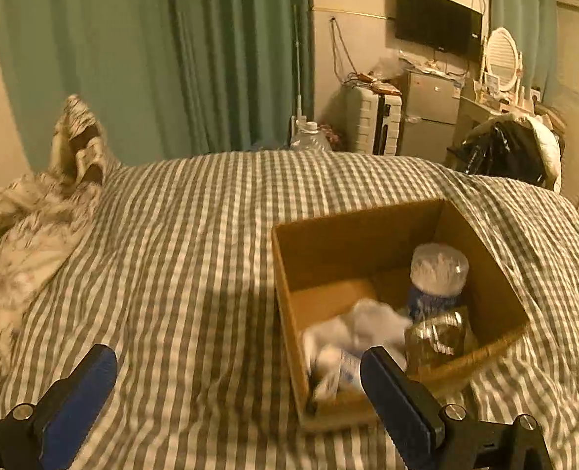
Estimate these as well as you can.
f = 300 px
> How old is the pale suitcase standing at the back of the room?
The age of the suitcase cannot be determined from the photo.
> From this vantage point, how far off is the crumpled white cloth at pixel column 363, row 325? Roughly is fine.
11 in from the camera.
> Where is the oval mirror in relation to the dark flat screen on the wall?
The oval mirror is to the right of the dark flat screen.
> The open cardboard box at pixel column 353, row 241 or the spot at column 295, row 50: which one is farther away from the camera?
The farther one is the spot at column 295, row 50.
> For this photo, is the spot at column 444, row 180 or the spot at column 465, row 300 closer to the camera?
That's the spot at column 465, row 300.
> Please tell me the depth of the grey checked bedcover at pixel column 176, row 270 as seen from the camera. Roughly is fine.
Looks like 14 in.
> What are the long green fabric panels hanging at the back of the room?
Curtains
